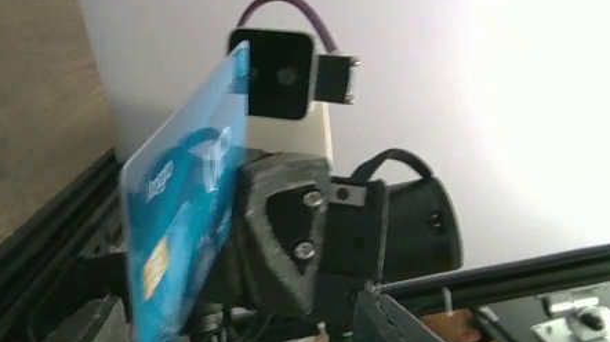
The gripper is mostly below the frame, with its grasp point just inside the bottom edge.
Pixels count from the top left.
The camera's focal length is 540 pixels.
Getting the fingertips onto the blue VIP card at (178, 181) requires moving 1.3 centimeters left, 1.4 centimeters up and 2.7 centimeters forward.
